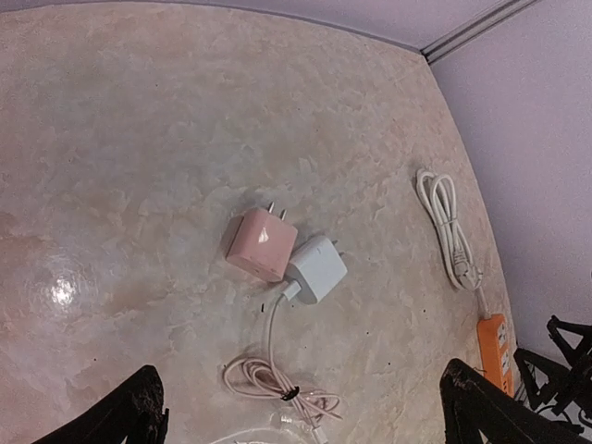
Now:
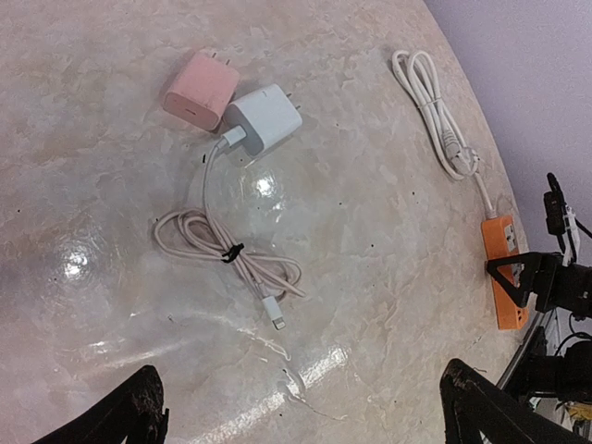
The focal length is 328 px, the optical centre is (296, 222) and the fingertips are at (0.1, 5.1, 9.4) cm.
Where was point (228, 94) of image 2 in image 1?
[288, 254]
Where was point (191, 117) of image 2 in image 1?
[253, 272]
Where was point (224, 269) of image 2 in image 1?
[279, 401]
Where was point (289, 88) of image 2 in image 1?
[332, 226]
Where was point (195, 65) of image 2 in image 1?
[260, 224]
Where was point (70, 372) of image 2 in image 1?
out of view
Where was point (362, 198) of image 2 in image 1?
[384, 324]
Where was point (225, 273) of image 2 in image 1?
[279, 403]
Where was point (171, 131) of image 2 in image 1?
[234, 283]
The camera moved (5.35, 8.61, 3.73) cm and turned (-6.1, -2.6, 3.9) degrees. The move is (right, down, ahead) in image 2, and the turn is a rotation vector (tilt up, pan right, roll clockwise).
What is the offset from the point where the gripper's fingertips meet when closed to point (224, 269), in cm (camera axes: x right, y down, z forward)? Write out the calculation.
Match in image 1: (279, 401)
Lens distortion: too large to triangulate
Estimated depth ≈ 21.5 cm
Right of the camera ≈ -4.9 cm
Down from the camera ≈ 3.2 cm
From the fingertips = (right, down, depth) − fingertips = (-4.9, 3.2, 21.5) − (0.1, 5.1, 9.4) = (-5.0, -1.9, 12.1) cm
Would the fingertips close on that exact spot? no
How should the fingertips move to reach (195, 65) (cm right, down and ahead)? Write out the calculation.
Match in image 1: (260, 224)
Lens distortion: too large to triangulate
Estimated depth ≈ 20.0 cm
Right of the camera ≈ -7.0 cm
Down from the camera ≈ -10.8 cm
From the fingertips = (right, down, depth) − fingertips = (-7.0, -10.8, 20.0) − (0.1, 5.1, 9.4) = (-7.1, -15.9, 10.6) cm
Would the fingertips close on that exact spot? no
